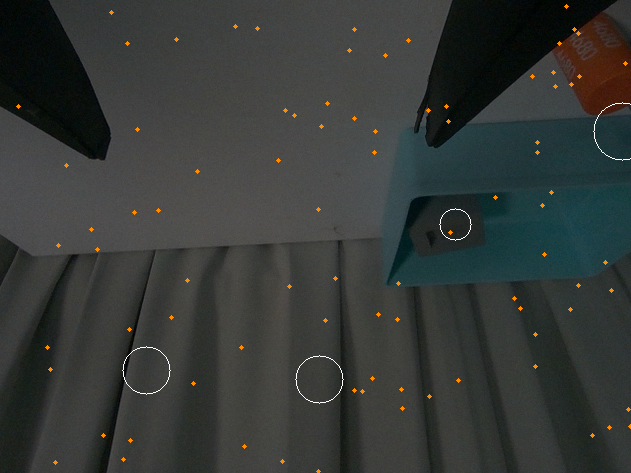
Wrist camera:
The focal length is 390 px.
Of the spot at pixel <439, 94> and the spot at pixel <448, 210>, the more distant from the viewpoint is the spot at pixel <448, 210>.
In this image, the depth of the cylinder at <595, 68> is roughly 0.315 metres.
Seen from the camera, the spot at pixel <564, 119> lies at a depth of 0.445 metres.
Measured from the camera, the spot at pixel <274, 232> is 0.649 metres away.
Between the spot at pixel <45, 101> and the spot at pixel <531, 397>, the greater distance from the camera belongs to the spot at pixel <531, 397>.
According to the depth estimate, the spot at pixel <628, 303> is 0.577 metres from the camera.
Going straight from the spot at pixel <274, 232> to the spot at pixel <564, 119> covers 0.427 metres.
